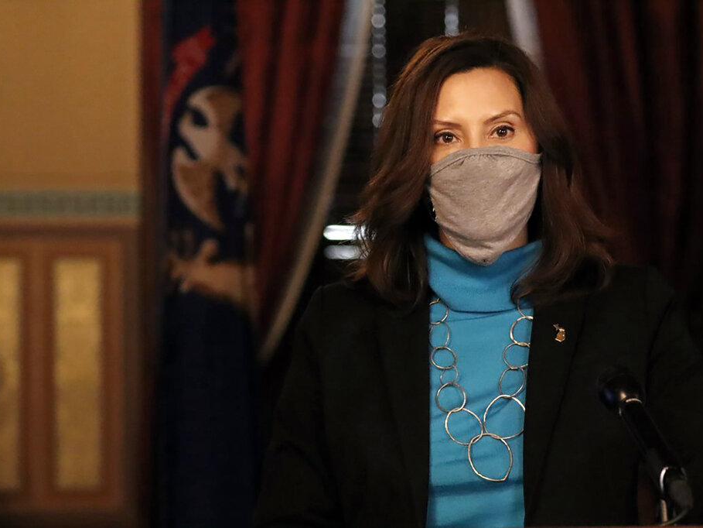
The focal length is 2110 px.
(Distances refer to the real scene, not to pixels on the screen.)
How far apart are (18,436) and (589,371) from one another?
15.5 ft

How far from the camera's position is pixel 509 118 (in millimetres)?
3401

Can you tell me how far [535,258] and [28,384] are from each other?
4512mm

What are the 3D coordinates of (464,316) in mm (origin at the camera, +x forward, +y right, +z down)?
(3462, 185, 86)

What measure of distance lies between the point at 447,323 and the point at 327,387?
0.84 ft

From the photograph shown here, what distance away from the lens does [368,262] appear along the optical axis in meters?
3.62

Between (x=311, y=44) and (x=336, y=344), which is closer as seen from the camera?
(x=336, y=344)

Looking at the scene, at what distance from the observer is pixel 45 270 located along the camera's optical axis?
25.4ft

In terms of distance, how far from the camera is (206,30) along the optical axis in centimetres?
740

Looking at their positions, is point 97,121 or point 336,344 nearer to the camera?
point 336,344

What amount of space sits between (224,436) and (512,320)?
12.4 ft

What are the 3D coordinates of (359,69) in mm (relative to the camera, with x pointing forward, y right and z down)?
(7633, 28, -702)

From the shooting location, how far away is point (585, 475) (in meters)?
3.11

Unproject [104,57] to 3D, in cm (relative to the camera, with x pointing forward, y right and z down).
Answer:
(776, -90, -76)

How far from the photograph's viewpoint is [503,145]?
3.38 m

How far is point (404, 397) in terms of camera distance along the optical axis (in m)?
3.28

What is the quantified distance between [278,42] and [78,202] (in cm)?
96

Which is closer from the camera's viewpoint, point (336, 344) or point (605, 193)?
point (336, 344)

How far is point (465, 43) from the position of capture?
11.4 ft

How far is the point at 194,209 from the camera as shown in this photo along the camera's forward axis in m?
7.25

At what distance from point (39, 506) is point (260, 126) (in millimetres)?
1606
